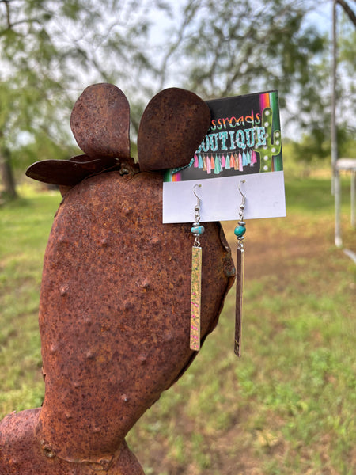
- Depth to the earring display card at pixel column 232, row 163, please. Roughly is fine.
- 354 mm, roughly.
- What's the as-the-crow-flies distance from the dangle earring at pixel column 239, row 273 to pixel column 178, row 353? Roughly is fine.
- It comes to 69 mm.
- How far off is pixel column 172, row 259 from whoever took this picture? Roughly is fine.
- Estimated at 363 mm.
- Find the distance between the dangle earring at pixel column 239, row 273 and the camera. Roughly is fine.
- Around 362 mm.
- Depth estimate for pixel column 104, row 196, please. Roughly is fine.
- I'd estimate 373 mm.
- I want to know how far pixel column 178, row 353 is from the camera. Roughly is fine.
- That's 366 mm.
